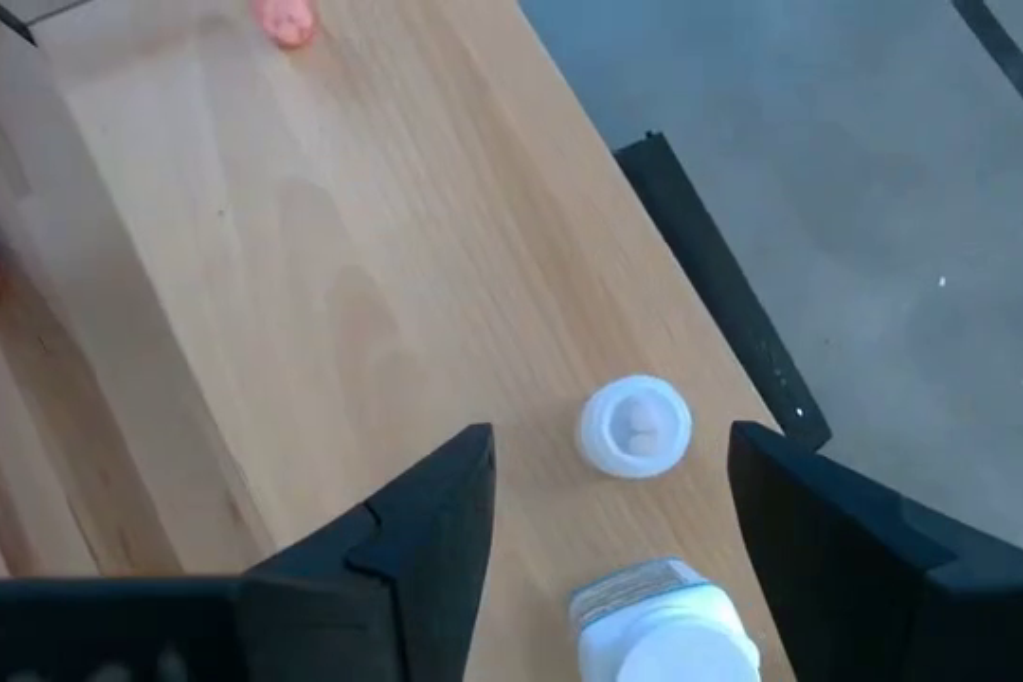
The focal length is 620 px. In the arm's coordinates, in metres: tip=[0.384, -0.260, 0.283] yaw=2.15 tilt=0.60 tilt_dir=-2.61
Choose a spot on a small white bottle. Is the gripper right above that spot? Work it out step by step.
Small white bottle: pixel (654, 618)
Spot straight below the gripper: (579, 472)
Gap right in the picture ≈ 0.016 m
Gap up in the picture ≈ -0.040 m
Picture right, in the arm's axes = (cos(yaw), sin(yaw)) = (cos(2.15), sin(2.15)) = (-0.547, 0.837)
Picture up, in the arm's axes = (-sin(yaw), cos(yaw)) = (-0.837, -0.547)
Move = gap right × picture right + gap up × picture up = 0.016 × (-0.547, 0.837) + (-0.040) × (-0.837, -0.547) = (0.025, 0.035) m
New position = tip + move = (0.384, -0.260) + (0.025, 0.035) = (0.409, -0.225) m
Distance to move = √(0.025² + 0.035²) = 0.043 m
Lined up (within 0.02 m)? 0.043 ≥ 0.02, so no
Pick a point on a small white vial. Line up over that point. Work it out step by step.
Small white vial: pixel (633, 427)
Spot straight below the gripper: (579, 472)
Gap right in the picture ≈ 0.013 m
Gap up in the picture ≈ 0.011 m
Picture right, in the arm's axes = (cos(yaw), sin(yaw)) = (cos(2.15), sin(2.15)) = (-0.547, 0.837)
Picture up, in the arm's axes = (-sin(yaw), cos(yaw)) = (-0.837, -0.547)
Move = gap right × picture right + gap up × picture up = 0.013 × (-0.547, 0.837) + 0.011 × (-0.837, -0.547) = (-0.016, 0.005) m
New position = tip + move = (0.384, -0.260) + (-0.016, 0.005) = (0.368, -0.255) m
Distance to move = √((-0.016)² + 0.005²) = 0.017 m
Lined up already (within 0.02 m)? 0.017 < 0.02, so yes
